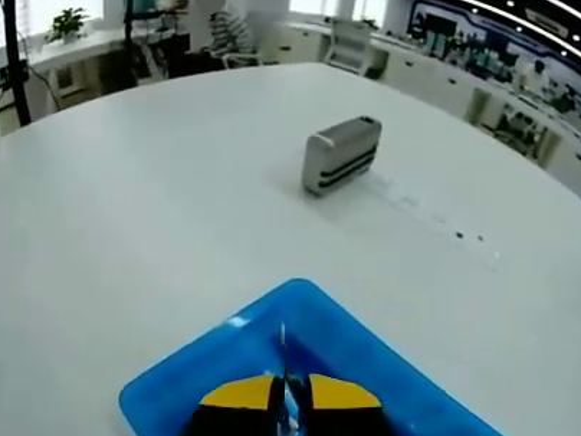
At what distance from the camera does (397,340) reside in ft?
0.665

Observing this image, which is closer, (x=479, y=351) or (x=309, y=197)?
(x=479, y=351)

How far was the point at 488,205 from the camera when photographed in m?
0.383

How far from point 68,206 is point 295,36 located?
3212mm

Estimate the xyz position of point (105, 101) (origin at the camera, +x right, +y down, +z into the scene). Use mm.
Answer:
(-376, -241, 506)

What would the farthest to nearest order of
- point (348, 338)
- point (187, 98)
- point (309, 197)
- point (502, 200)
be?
point (187, 98)
point (502, 200)
point (309, 197)
point (348, 338)

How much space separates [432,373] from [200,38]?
8.167 feet

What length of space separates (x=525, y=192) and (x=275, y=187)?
1.588ft

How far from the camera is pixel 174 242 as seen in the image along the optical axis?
0.248 m

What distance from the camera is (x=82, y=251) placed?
222mm

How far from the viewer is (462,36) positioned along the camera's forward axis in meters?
3.947

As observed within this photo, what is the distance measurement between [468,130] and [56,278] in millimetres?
851

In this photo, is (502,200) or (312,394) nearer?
(312,394)

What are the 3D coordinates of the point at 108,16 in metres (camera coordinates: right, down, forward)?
(-2.343, -2.644, 2.774)

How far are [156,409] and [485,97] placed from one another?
3088 mm

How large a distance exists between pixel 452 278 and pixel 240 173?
253mm

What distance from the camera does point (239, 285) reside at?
22.4cm

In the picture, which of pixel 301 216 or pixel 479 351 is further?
pixel 301 216

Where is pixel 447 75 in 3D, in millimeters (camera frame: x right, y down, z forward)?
(1231, -1126, 1969)

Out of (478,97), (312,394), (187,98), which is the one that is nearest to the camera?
(312,394)

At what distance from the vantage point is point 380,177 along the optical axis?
38.2 cm

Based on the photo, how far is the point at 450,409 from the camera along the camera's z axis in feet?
0.384

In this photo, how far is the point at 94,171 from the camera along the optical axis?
0.313 metres
